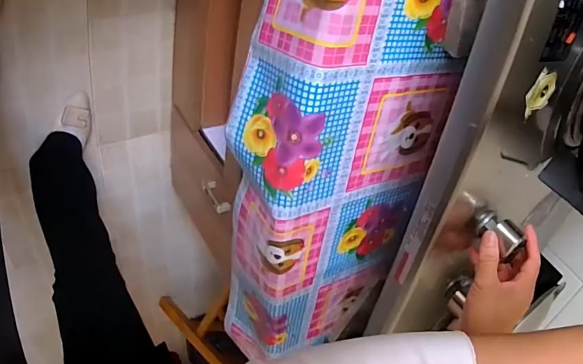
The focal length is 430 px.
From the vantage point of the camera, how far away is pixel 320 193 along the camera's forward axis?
43.7 centimetres

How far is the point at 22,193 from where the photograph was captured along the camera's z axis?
0.859m

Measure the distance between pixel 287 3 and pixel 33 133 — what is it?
718 millimetres

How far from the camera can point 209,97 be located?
76.5cm

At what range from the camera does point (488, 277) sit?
0.370 meters

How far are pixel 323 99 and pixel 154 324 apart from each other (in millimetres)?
1254

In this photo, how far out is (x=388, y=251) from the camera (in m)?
0.583

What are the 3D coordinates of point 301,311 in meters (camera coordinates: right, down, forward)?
(0.012, 0.175, 0.569)

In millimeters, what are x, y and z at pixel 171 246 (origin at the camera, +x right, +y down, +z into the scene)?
(-355, 186, 1233)

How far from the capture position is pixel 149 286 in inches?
50.15

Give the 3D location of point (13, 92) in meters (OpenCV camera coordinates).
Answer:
(-0.567, -0.192, 0.733)

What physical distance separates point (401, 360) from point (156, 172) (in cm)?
93.8

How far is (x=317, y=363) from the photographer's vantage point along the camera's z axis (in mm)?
210

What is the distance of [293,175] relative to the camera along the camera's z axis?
0.405 meters

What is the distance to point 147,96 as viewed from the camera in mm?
927
